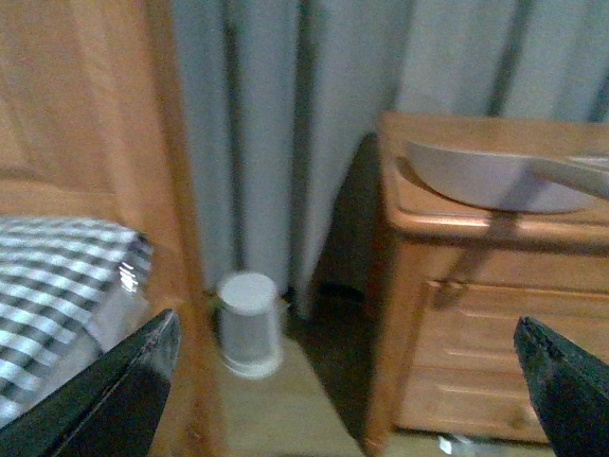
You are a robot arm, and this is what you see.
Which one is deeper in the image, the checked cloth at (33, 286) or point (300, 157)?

Point (300, 157).

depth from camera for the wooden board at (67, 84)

36.5 cm.

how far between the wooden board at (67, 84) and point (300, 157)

50.1 cm.

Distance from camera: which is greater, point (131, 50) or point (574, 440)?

Point (131, 50).

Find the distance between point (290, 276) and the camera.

101.5 cm.

